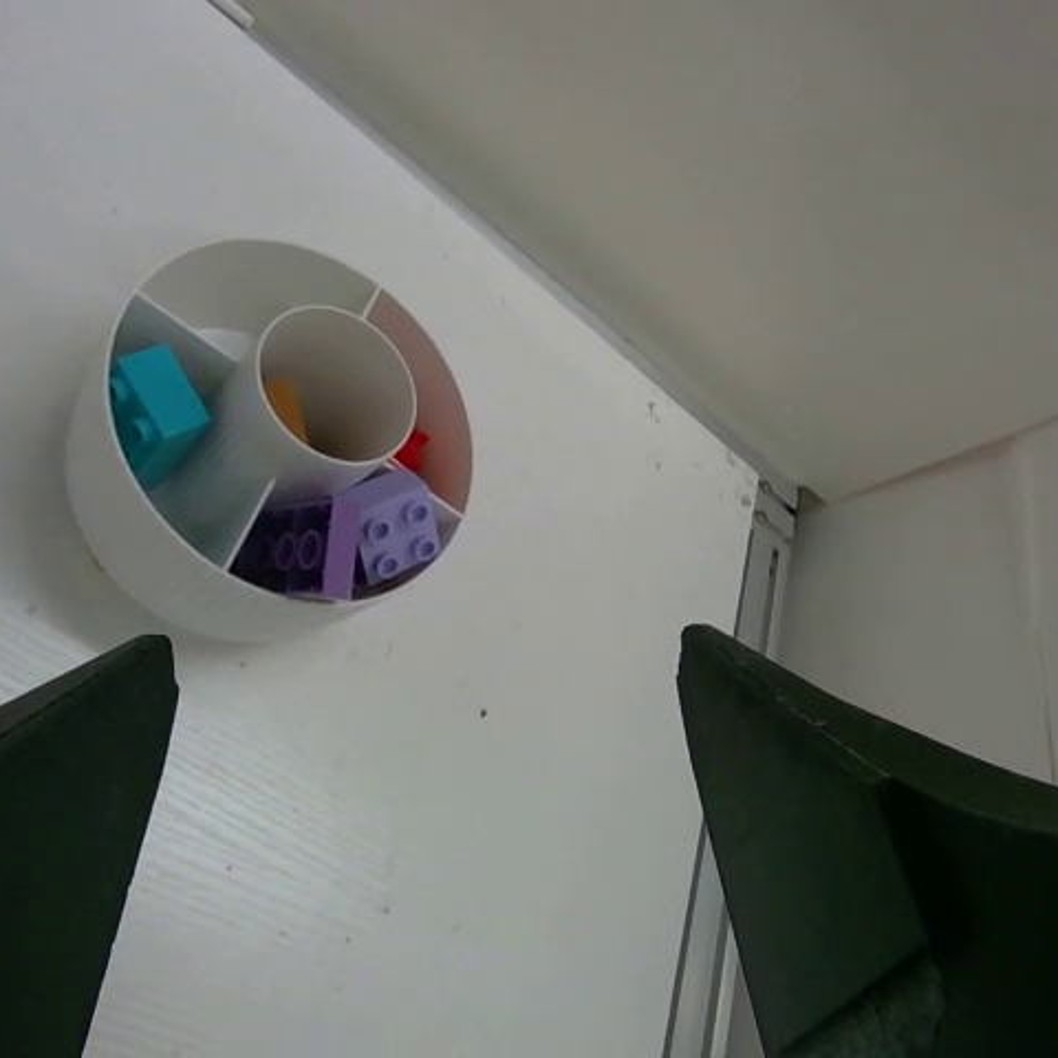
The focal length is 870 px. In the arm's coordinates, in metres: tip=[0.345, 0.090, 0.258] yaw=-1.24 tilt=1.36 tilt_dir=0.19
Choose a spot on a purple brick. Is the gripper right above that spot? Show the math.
Purple brick: pixel (400, 541)
Spot straight below the gripper: (99, 811)
Error right in the image ≈ 0.070 m
Error up in the image ≈ 0.090 m
Image right, in the arm's axes = (cos(yaw), sin(yaw)) = (cos(-1.24), sin(-1.24)) = (0.325, -0.946)
Image up, in the arm's axes = (-sin(yaw), cos(yaw)) = (0.946, 0.325)
Move = error right × image right + error up × image up = 0.070 × (0.325, -0.946) + 0.090 × (0.946, 0.325) = (0.108, -0.037) m
Goal = tip + move = (0.345, 0.090) + (0.108, -0.037) = (0.453, 0.053) m
Distance to move = √(0.108² + (-0.037)²) = 0.114 m
Lined up (within 0.02 m)? 0.114 ≥ 0.02, so no
